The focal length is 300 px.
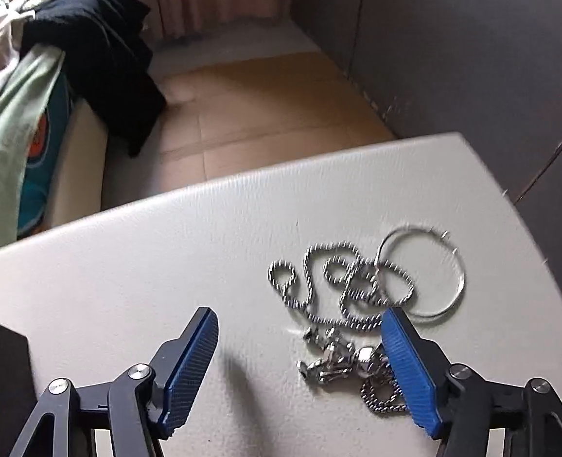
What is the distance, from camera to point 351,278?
0.439 ft

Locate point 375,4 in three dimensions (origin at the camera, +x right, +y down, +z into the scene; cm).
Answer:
(26.4, -66.1, 66.5)

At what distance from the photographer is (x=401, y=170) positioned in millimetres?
171

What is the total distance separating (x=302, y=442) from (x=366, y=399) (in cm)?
3.3

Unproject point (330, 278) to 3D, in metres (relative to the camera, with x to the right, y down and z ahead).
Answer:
(0.023, 0.023, 0.137)

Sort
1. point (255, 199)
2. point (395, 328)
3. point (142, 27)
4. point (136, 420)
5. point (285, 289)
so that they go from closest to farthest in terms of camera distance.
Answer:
point (136, 420) < point (395, 328) < point (285, 289) < point (255, 199) < point (142, 27)

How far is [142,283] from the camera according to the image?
13.8cm

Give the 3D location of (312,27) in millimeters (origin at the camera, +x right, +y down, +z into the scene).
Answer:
(128, -892, 1111)

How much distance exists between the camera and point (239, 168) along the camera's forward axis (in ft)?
2.481

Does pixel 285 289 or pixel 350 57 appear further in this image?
pixel 350 57

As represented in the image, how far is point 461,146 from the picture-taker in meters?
0.182

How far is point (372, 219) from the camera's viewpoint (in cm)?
15.4

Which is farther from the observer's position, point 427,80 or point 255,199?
point 427,80

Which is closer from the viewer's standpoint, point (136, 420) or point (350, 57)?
point (136, 420)

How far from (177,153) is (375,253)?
0.766 metres

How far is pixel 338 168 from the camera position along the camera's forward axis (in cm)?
17.2

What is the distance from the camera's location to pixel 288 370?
118mm

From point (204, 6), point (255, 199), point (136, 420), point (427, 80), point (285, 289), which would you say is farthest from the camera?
point (204, 6)

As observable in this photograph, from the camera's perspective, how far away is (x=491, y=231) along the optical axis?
147mm

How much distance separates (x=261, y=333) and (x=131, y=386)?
0.069 metres

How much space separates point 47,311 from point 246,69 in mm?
1103

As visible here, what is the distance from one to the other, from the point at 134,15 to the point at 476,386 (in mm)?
1144

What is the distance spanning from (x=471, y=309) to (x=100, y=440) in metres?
0.195
